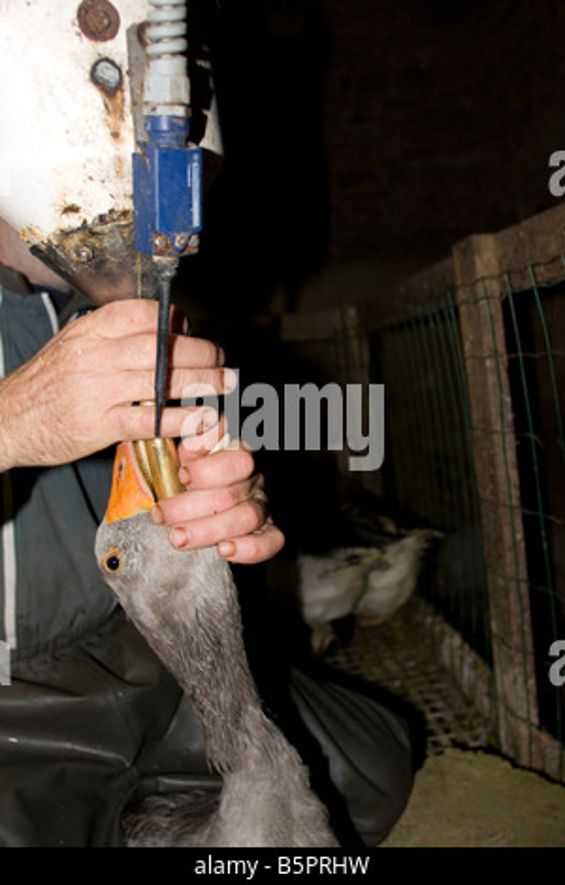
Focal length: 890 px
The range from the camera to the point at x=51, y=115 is 0.604m.
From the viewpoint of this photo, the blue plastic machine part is 0.584m away.
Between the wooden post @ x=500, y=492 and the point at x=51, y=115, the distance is 0.707m.
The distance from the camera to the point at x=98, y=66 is 0.602m.
